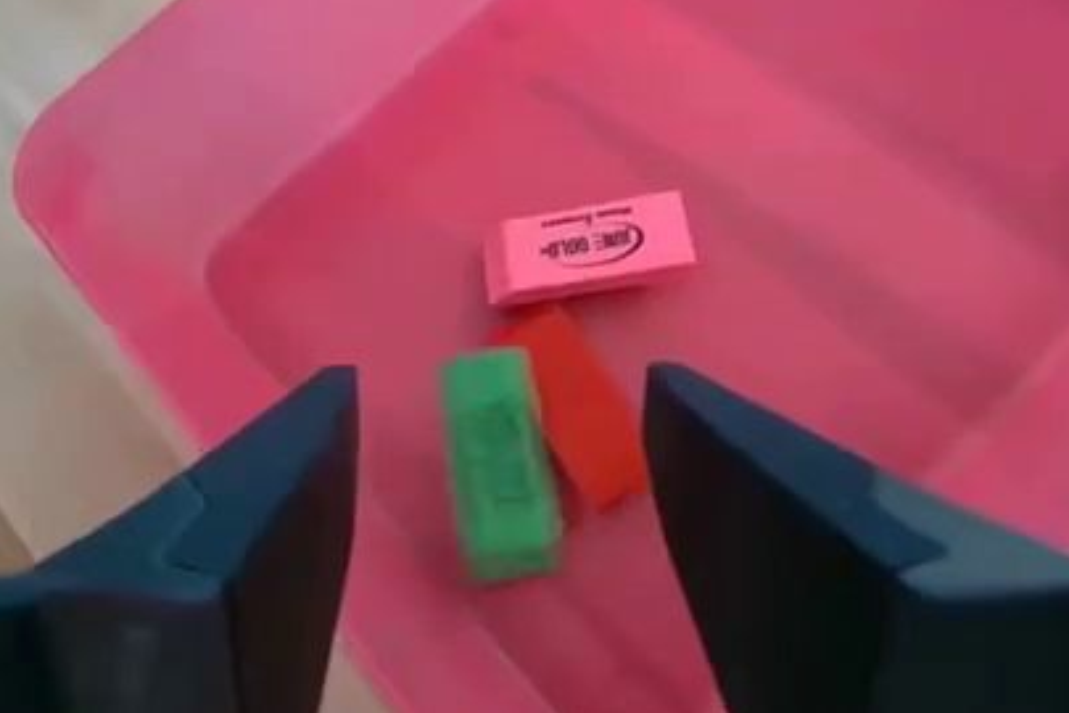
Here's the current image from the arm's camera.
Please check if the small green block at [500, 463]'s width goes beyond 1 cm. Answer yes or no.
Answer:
Yes
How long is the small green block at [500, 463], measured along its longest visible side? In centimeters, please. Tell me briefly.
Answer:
At full length, the small green block at [500, 463] measures close to 5.1 cm.
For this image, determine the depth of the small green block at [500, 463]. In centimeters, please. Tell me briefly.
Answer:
From the lens, the small green block at [500, 463] is about 19.3 cm away.
